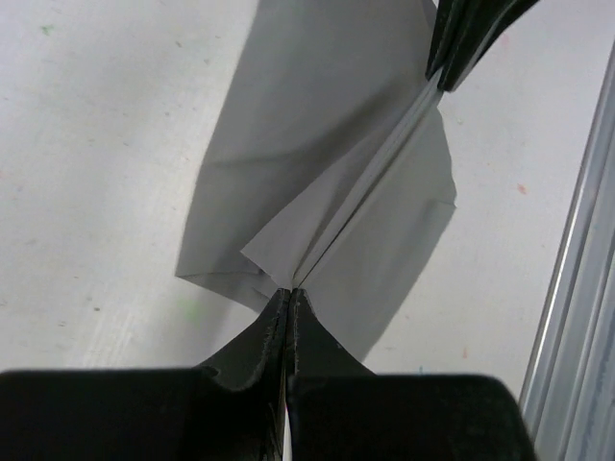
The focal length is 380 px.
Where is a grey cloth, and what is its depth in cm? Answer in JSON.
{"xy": [359, 127], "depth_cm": 25.6}
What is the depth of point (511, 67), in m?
0.289
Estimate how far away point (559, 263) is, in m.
0.287
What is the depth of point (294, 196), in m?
0.242
